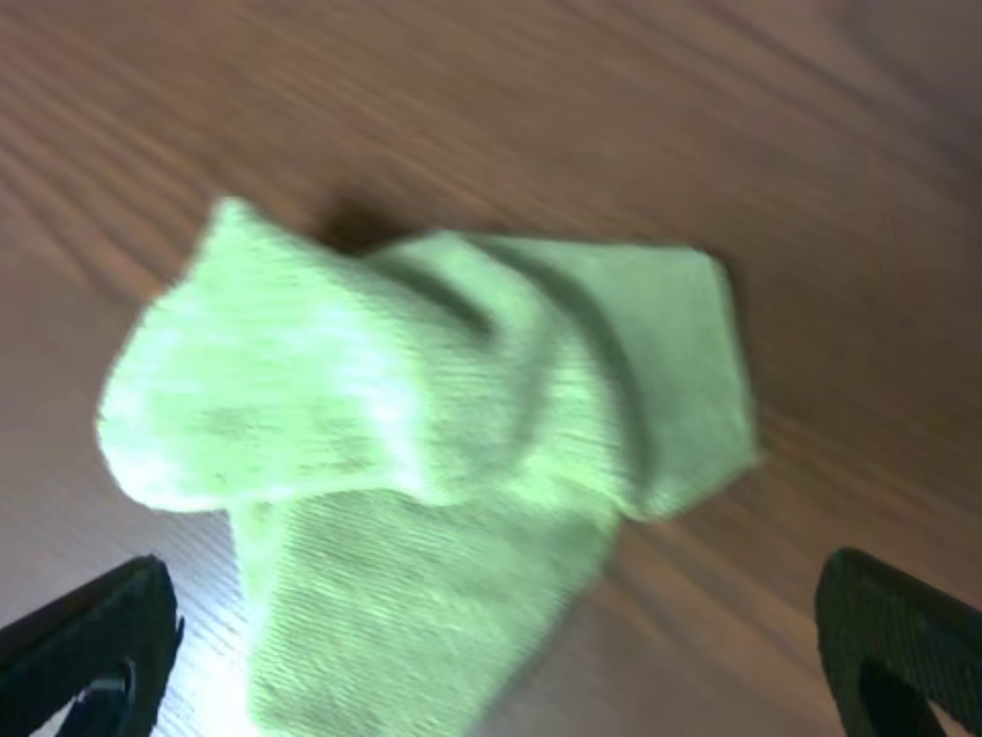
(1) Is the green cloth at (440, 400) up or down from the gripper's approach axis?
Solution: The gripper should go down.
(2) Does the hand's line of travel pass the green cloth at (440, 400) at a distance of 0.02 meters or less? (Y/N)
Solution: N
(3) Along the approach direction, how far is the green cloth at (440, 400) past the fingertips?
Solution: That'd be 0.118 meters.
